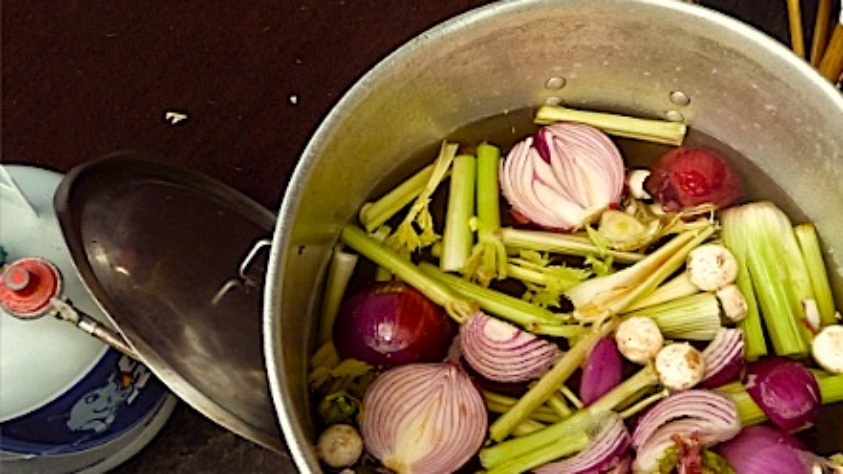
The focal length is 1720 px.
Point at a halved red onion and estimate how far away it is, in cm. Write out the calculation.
Pixel: (423, 419)
Edge pixels: (362, 429), (486, 409)
Span in the image = √((486 - 362)² + (429 - 409)²) = 126 px
Real span ≈ 8.4 cm
Depth = focal length × real span / span in the image = 1720 × 8.4 / 126 = 114.7 cm
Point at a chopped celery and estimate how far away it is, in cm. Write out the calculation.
Pixel: (503, 304)
Edge pixels: (415, 268), (574, 333)
Span in the image = √((574 - 415)² + (333 - 268)²) = 172 px
Real span ≈ 11.9 cm
Depth = focal length × real span / span in the image = 1720 × 11.9 / 172 = 119.0 cm
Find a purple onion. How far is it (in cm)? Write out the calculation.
Pixel: (562, 176)
Edge pixels: (501, 188), (624, 163)
Span in the image = √((624 - 501)² + (188 - 163)²) = 126 px
Real span ≈ 8.9 cm
Depth = focal length × real span / span in the image = 1720 × 8.9 / 126 = 121.5 cm
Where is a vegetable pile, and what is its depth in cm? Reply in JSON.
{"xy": [582, 377], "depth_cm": 117.1}
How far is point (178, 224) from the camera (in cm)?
118.9
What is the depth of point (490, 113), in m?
1.255
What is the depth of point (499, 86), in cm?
122.5
